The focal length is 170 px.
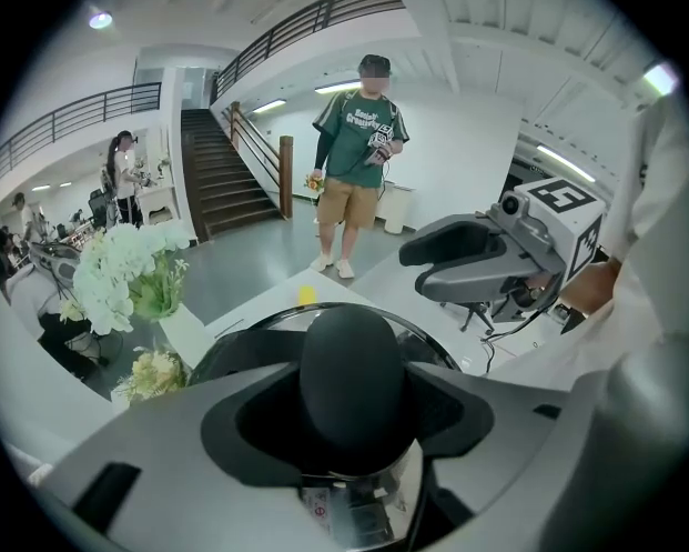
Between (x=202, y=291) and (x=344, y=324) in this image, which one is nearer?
(x=344, y=324)

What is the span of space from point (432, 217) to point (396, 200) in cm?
67.9

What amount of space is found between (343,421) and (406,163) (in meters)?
3.08

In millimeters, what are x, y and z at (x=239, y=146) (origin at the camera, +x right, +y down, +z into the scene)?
(-2296, -2830, 2801)

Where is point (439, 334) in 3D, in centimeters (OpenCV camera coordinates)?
(89.0, 54.8, 138.9)

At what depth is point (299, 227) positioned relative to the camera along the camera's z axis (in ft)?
7.75

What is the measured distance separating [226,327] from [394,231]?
2.59 meters

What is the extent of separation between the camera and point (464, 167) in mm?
1869

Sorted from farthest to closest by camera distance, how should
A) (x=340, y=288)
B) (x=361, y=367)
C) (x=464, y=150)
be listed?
(x=464, y=150) → (x=340, y=288) → (x=361, y=367)

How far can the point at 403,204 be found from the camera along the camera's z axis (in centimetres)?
232.7

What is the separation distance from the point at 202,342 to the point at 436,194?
9.785 ft

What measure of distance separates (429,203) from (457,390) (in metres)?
2.93

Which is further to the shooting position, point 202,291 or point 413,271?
point 413,271

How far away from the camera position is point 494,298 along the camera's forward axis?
10.2 cm

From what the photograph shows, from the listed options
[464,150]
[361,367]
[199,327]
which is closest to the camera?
[361,367]

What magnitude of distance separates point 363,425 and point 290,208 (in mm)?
2939

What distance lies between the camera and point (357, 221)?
1.21 metres

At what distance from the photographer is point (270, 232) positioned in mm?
2117

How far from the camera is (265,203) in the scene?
100.52 inches

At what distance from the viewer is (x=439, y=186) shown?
86.10 inches

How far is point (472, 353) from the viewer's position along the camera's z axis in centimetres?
122.2

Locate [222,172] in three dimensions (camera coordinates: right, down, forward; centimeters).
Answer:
(-212.2, -180.3, 230.6)
